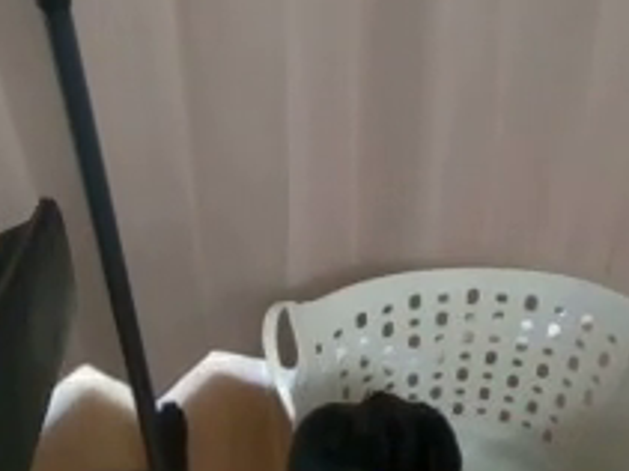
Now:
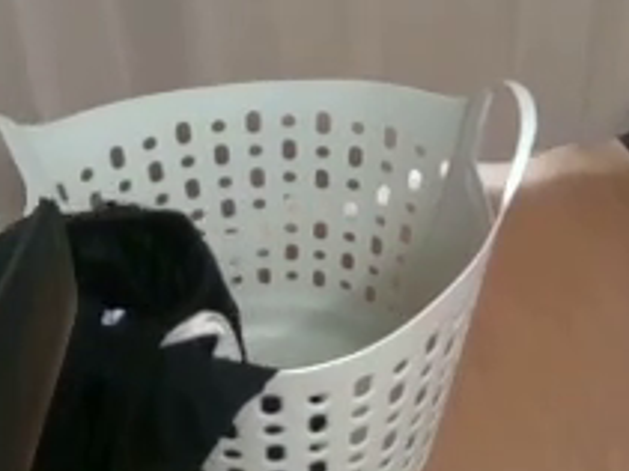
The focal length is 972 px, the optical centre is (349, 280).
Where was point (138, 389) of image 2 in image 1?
out of view
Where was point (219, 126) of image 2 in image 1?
[443, 298]
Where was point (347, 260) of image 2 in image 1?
[531, 407]
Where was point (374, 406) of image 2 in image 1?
out of view
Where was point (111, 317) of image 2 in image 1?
out of view
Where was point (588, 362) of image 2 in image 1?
out of view
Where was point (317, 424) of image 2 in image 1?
out of view
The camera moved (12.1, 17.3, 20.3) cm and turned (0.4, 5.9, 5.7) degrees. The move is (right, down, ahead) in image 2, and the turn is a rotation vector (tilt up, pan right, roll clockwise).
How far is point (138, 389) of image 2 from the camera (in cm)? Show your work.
Same point in image 1: out of view, so can't triangulate
Estimated depth ≈ 60.2 cm
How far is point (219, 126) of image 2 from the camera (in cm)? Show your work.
Same point in image 1: (443, 298)
Lens distortion: small
Corrected for the turn = (443, 298) rotated by (-0.4, -5.9, -5.7) degrees = (344, 300)
Shift in y = 300 - 126 = 174 px
Pixels from centre = 300 - 280 = 20 px
Depth = (focal length × move down - pixels from centre × move ahead) / shift = (972 × 17.3 - 20 × 20.3) / 174 = (16815.6 - 406) / 174 = 16409.6 / 174 = 94.3 cm
